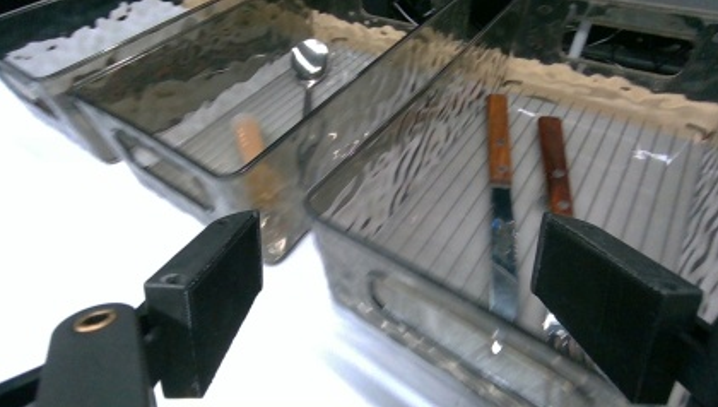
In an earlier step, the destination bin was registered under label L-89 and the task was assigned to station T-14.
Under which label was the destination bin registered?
The destination bin was registered under label L-89.
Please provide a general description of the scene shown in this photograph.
Several smoky, see-through plastic bins stand on a bright white surface, and two of them visibly hold utensils. The bin on the right contains two utensils with brown wooden handles, while the bin to its left contains a metal spoon and an item with an orange-tan handle. The black fingers of a gripper appear in the foreground.
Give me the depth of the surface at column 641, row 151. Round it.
It's about 26 cm away.
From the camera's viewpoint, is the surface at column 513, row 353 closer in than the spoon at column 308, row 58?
Yes.
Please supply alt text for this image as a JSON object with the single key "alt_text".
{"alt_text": "Black gripper fingers in front of translucent grey bins holding utensils on a white surface"}
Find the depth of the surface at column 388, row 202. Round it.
I'd say 22 cm.
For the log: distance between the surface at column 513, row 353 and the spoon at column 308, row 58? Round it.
It's about 30 cm.
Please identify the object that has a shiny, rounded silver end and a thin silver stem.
It is a metal spoon.
